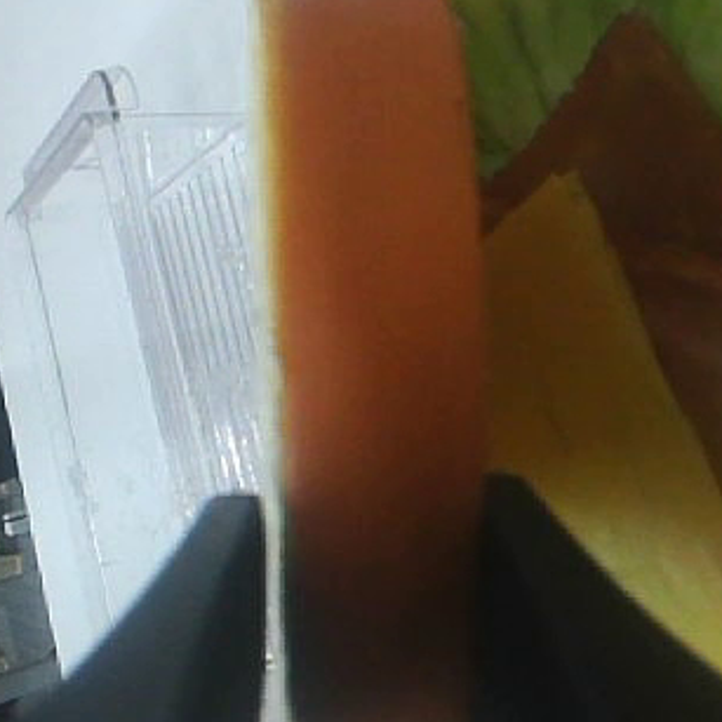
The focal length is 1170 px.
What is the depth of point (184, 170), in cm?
39.7
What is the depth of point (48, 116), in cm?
54.4
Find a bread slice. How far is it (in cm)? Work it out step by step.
Position in the image: (368, 137)
Endpoints: (276, 401), (483, 389)
Span in the image = sqrt((483 - 276)^2 + (401 - 389)^2) = 207 px
Actual span: about 1.8 cm
Depth = focal length * actual span / span in the image = 1170 * 1.8 / 207 = 10.2 cm
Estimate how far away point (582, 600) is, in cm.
9.2
